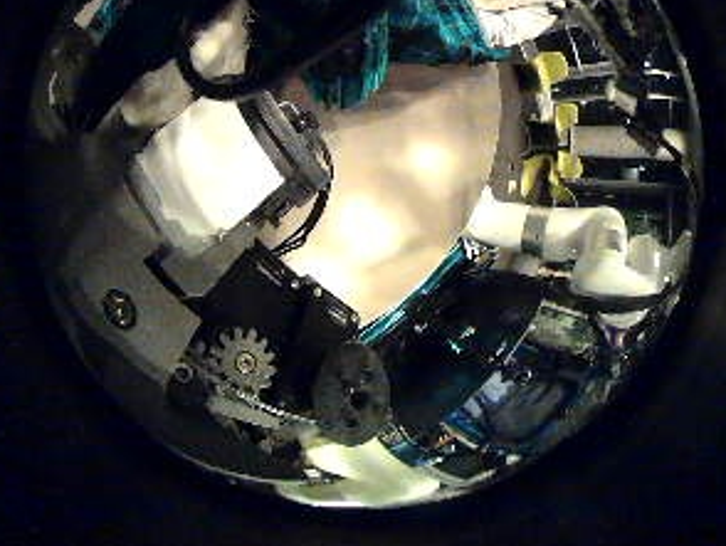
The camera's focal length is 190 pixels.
camera depth of the spot at pixel (x=430, y=315): 15.1 inches
estimated 3D distance, the spot at pixel (x=438, y=258) to the spot at pixel (x=492, y=100): 11.8 inches
the spot at pixel (x=527, y=92) observed depth: 45.6 inches
depth at the spot at pixel (x=455, y=129): 7.1 inches
further back: the spot at pixel (x=342, y=127) or the spot at pixel (x=492, y=100): the spot at pixel (x=492, y=100)
the spot at pixel (x=517, y=60) vs the spot at pixel (x=438, y=258) closest: the spot at pixel (x=438, y=258)
the spot at pixel (x=430, y=315)–the spot at pixel (x=455, y=129) distance: 13.1 inches
